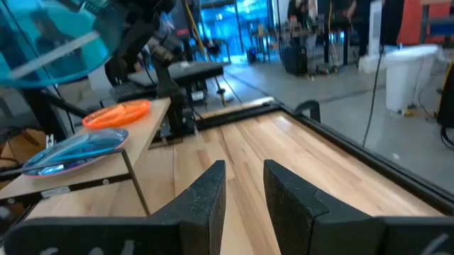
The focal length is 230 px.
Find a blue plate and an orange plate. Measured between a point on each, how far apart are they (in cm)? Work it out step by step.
Blue plate: at (98, 142), depth ≈ 39.7 cm
Orange plate: at (115, 116), depth ≈ 53.8 cm
Offset in the image plane ≈ 6.3 cm
Depth offset = 53.8 − 39.7 = 14.1 cm
Total distance = √(offset in the image plane² + depth offset²) = √(6.3² + 14.1²) = 15.4 cm
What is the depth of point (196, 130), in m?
0.77
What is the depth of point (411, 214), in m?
0.34
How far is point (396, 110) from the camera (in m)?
2.51
